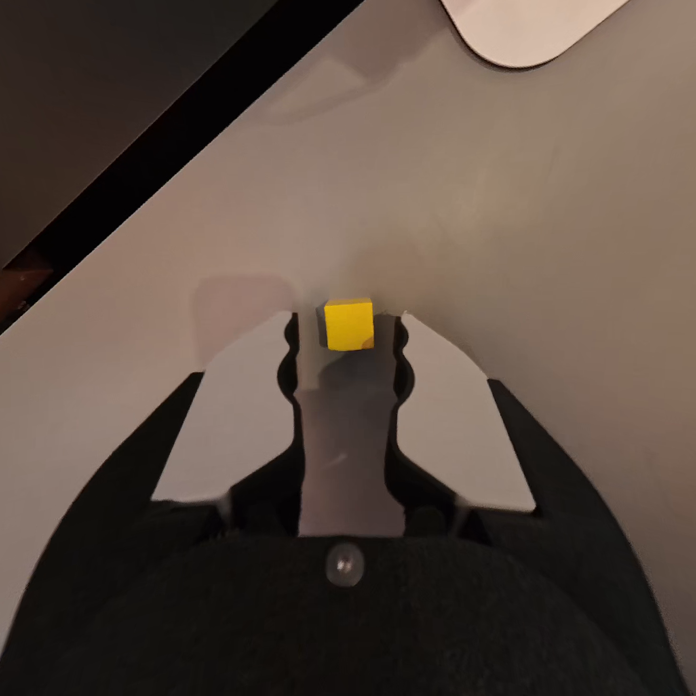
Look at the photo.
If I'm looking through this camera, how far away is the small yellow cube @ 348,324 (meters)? Approximately 0.134 m.
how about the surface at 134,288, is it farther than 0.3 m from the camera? No.
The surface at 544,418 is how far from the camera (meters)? Approximately 0.169 m.
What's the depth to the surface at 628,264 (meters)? Approximately 0.148 m.
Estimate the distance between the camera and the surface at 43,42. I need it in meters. Approximately 0.130 m.
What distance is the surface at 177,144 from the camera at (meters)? Approximately 0.143 m.
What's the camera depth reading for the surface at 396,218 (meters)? Approximately 0.145 m.
